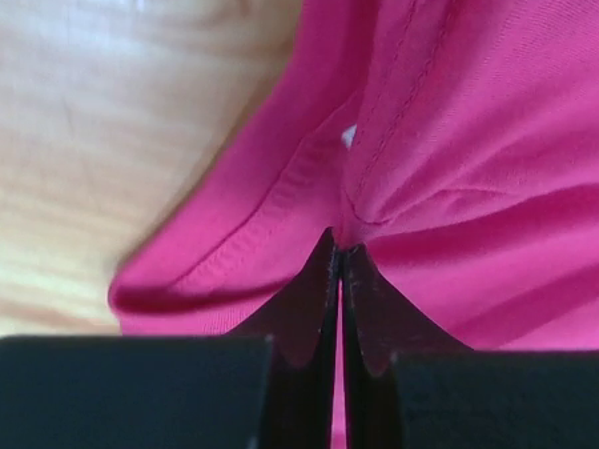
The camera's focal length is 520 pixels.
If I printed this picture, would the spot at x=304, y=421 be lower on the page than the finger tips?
Yes

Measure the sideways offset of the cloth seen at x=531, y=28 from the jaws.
Right by 4.8 cm

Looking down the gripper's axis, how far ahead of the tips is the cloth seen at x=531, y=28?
About 3.1 cm

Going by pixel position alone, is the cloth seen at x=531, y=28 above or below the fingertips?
Above

